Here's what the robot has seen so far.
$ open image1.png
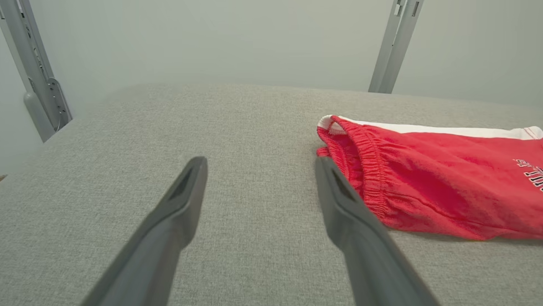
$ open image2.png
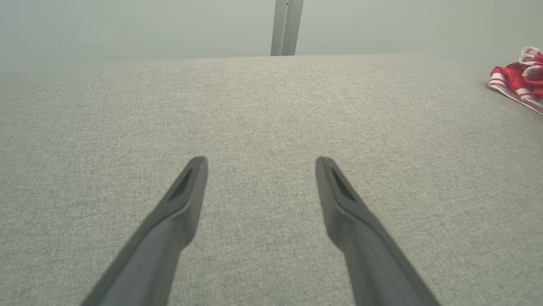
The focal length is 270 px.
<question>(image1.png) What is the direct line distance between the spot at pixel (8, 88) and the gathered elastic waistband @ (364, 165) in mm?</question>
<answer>796 millimeters</answer>
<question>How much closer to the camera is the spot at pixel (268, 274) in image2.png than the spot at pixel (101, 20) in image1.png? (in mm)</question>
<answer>506 millimeters</answer>
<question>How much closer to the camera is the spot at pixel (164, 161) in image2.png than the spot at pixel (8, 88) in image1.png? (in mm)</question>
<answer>360 millimeters</answer>
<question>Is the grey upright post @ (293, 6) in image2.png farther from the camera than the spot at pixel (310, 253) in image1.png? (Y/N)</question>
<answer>Y</answer>
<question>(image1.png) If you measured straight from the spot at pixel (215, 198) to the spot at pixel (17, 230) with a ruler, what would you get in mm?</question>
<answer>172 millimeters</answer>
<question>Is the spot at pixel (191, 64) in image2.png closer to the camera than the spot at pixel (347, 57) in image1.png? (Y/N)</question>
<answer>Y</answer>
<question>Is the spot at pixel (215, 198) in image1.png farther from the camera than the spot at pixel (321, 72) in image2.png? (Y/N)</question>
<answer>N</answer>
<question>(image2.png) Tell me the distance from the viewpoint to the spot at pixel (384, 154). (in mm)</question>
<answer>249 millimeters</answer>
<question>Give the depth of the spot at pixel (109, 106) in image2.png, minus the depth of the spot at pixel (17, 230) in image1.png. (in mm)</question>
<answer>55 millimeters</answer>
